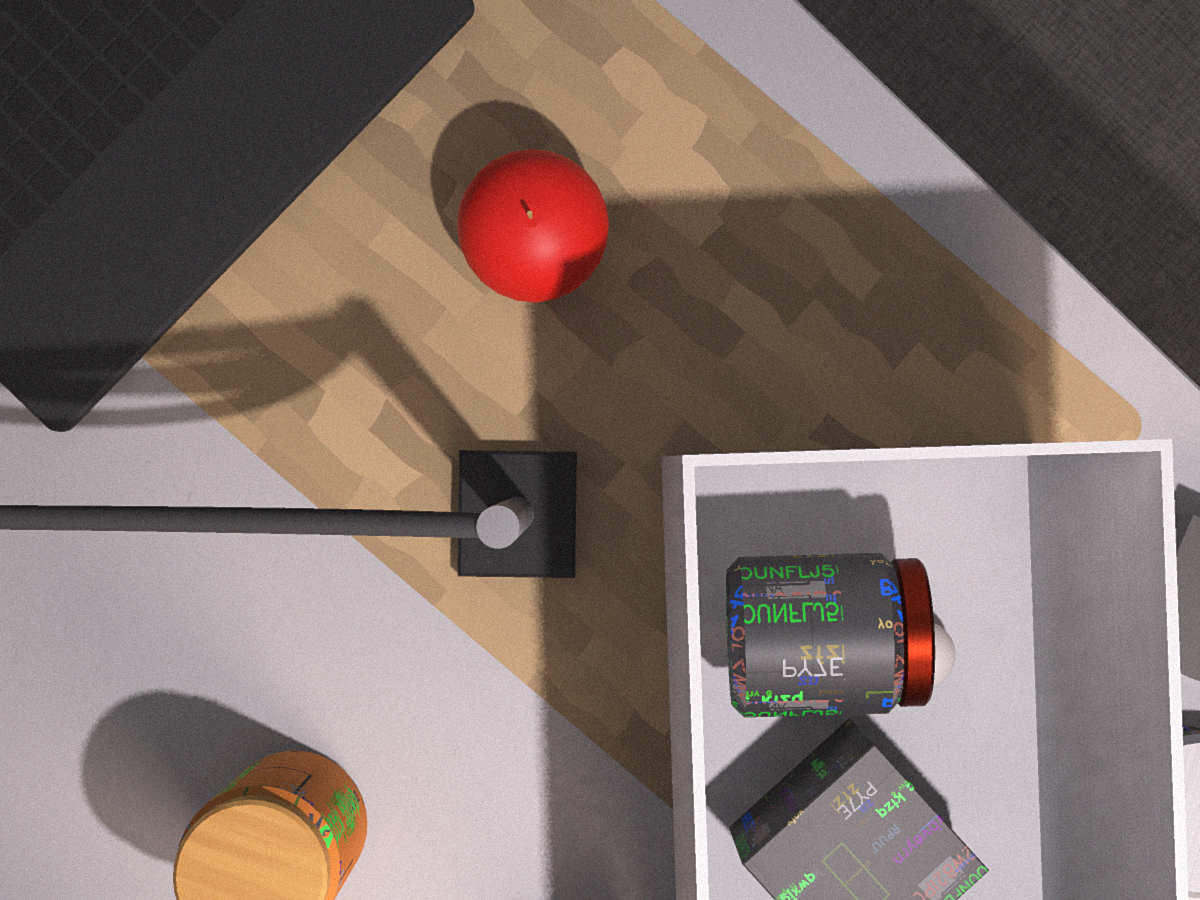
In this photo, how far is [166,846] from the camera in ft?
3.013

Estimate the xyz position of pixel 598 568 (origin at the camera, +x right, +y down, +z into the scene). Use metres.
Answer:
(-0.001, 0.063, 0.920)

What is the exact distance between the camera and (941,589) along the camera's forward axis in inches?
36.11

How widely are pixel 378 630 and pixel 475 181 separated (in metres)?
0.244

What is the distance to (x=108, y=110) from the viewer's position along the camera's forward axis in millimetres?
908

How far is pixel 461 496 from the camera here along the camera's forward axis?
905mm

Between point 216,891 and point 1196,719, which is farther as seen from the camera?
point 1196,719

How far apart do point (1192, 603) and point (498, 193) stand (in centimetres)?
41.2

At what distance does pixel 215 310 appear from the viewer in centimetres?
92.0

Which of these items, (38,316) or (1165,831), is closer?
(1165,831)

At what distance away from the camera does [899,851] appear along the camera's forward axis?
83.2cm

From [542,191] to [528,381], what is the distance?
0.115 metres

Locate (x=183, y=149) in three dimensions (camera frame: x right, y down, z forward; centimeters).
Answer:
(-22.0, -15.9, 90.9)

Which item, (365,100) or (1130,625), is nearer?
(1130,625)

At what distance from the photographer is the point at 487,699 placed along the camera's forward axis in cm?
92.0

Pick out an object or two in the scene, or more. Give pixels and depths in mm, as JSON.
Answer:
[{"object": "jar", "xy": [274, 834], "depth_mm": 794}]

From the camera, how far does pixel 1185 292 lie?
1.571m

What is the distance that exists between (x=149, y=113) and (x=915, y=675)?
49.1 cm
